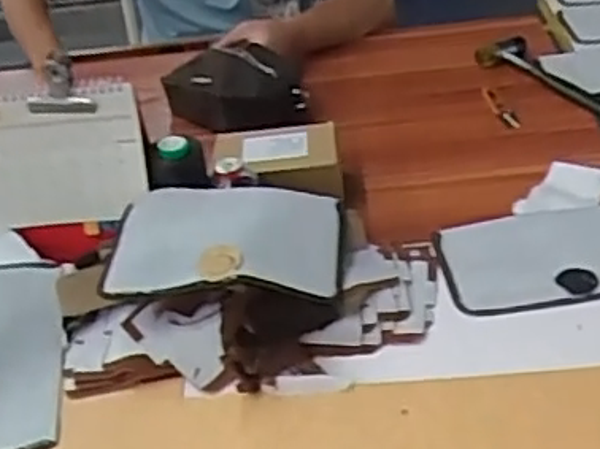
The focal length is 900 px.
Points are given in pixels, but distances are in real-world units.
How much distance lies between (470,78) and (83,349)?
2.022ft

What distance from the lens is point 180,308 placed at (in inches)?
30.01

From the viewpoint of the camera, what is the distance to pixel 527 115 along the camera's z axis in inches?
40.99

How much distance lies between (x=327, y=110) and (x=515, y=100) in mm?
228

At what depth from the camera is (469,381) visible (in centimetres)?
70.8

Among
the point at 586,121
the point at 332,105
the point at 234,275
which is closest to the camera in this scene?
the point at 234,275

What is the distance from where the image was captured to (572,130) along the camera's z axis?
999 millimetres

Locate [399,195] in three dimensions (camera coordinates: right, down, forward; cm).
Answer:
(10.6, -3.0, 95.2)

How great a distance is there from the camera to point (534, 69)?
1137 mm

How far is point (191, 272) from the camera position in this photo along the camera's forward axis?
2.498 ft

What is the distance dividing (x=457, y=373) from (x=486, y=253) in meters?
0.152

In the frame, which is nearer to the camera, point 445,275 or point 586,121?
point 445,275

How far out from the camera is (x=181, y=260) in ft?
2.537

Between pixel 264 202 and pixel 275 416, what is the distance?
220 mm

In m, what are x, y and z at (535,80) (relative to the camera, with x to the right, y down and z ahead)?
(0.293, -0.179, 1.109)

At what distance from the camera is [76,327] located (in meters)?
0.804

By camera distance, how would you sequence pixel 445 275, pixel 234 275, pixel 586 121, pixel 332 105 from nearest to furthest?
1. pixel 234 275
2. pixel 445 275
3. pixel 586 121
4. pixel 332 105

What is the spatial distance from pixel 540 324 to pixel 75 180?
1.494 feet

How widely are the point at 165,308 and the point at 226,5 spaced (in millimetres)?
885

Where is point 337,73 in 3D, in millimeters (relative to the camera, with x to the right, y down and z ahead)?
(50, -200, 1192)

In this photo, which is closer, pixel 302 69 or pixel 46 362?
pixel 46 362

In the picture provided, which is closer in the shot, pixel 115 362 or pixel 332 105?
pixel 115 362

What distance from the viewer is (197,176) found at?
2.868ft
